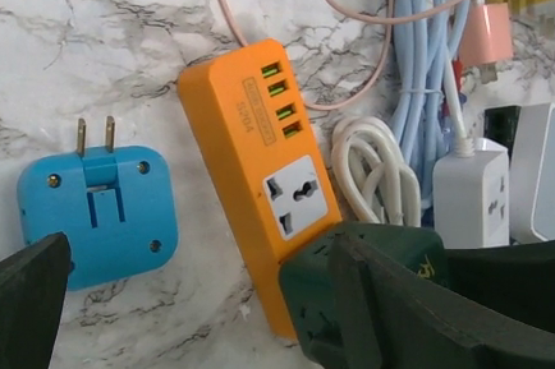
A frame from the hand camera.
If the blue plug adapter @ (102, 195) were mistakenly moved to exactly where the orange socket block @ (242, 101) is, would it shift to the right or left?
Answer:
Right.
If the image were mirrored left-to-right, which side would the orange socket block @ (242, 101) be on relative to the blue plug adapter, left or right?
Answer:
Left.
Turn the image upside down: which of the orange socket block @ (242, 101) or the blue plug adapter would now appear higher?
Answer:
The blue plug adapter.
